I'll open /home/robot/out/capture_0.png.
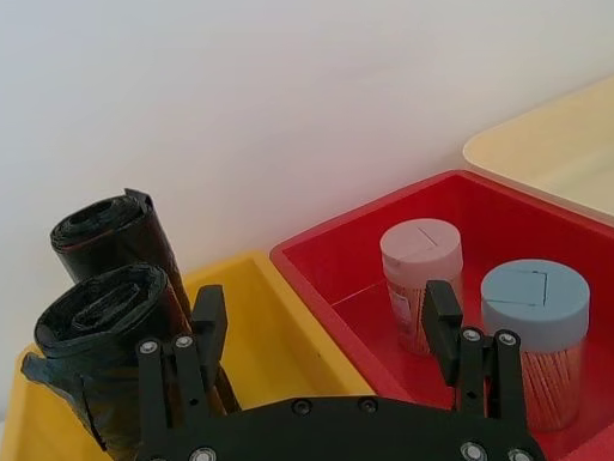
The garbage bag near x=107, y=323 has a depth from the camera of 15.4 cm.
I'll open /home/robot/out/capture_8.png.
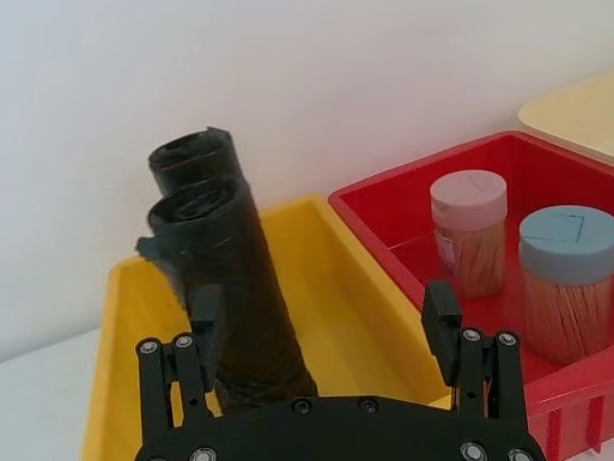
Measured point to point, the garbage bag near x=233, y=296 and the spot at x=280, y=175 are 21.4 cm apart.
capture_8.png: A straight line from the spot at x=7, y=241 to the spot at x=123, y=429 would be 21.4 cm long.
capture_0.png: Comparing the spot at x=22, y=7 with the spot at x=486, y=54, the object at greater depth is the spot at x=486, y=54.
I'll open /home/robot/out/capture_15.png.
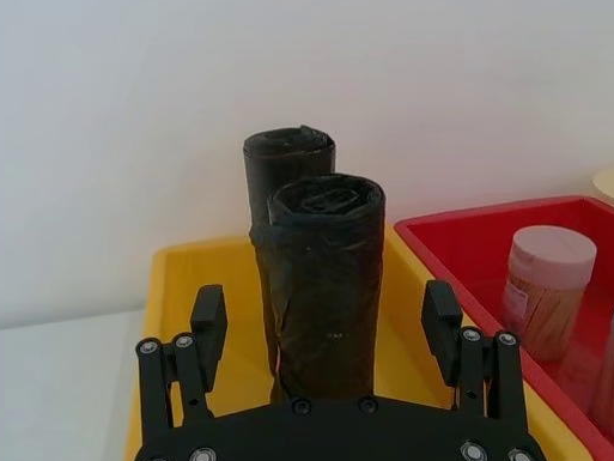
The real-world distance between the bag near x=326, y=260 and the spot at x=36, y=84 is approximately 26.0 cm.
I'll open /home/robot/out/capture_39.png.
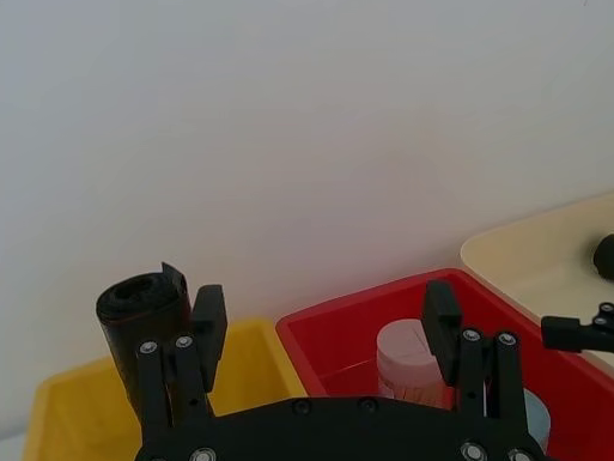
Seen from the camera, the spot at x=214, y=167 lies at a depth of 35.4 cm.
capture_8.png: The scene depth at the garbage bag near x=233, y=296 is 20.5 cm.
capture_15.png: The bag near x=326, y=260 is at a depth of 17.1 cm.
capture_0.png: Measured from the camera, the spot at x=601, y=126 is 49.7 cm away.
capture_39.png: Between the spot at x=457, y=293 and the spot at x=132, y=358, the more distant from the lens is the spot at x=457, y=293.
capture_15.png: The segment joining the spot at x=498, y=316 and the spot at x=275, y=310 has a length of 23.4 cm.
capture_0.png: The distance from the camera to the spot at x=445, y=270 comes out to 27.9 cm.
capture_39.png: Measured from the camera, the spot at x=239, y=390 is 40.2 cm away.
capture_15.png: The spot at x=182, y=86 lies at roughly 32.7 cm from the camera.
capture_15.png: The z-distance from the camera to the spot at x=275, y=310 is 19.8 cm.
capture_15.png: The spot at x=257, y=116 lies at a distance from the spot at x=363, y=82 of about 8.3 cm.
